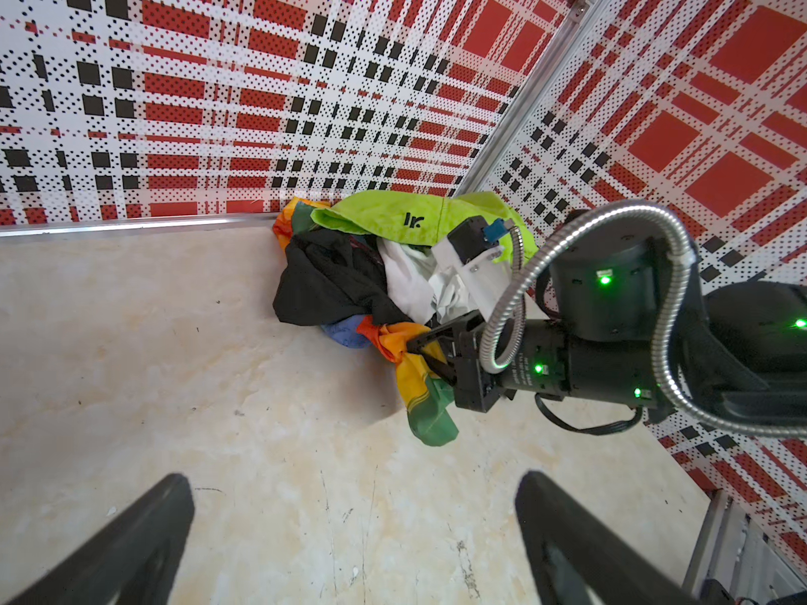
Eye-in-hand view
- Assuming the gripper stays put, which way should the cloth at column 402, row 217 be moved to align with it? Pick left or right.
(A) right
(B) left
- B
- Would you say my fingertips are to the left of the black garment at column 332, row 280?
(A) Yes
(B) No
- B
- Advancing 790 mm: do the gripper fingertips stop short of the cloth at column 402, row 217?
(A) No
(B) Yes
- A
